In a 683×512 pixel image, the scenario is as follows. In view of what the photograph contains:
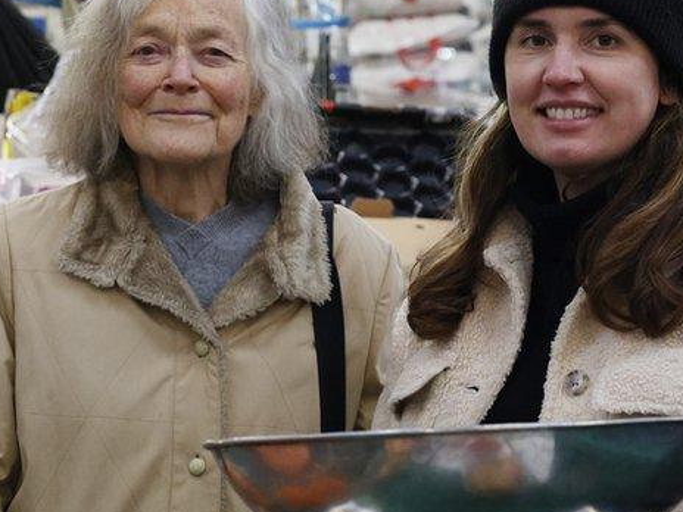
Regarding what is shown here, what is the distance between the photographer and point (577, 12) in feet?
6.34

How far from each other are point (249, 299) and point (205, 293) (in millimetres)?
74

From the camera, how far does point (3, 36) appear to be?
13.5 feet

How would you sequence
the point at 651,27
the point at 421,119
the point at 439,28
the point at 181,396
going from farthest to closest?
1. the point at 439,28
2. the point at 421,119
3. the point at 181,396
4. the point at 651,27

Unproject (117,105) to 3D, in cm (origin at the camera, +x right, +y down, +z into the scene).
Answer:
(-35, -24, 246)

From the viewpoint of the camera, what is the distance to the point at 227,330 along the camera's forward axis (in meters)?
2.44

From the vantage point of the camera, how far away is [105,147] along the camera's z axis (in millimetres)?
2500

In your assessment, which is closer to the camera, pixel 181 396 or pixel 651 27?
pixel 651 27

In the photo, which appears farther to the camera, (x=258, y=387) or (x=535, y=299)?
(x=258, y=387)

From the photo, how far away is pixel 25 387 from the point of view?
7.87 ft

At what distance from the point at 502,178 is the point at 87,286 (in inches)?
27.5

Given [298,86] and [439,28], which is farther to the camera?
[439,28]

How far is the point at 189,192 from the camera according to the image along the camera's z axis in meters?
2.52

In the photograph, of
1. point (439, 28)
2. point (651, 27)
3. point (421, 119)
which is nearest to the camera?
point (651, 27)

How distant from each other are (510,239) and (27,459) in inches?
33.3

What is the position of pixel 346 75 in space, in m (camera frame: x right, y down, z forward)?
(0.01, -0.52, 4.57)

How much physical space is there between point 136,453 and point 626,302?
34.7 inches

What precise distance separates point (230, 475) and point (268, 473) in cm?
4

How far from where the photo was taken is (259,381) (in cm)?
242

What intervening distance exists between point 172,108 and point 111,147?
142mm

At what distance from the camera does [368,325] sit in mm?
2546

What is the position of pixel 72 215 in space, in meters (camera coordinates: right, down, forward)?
(-0.43, -0.06, 2.51)

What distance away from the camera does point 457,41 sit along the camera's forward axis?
5.74 meters
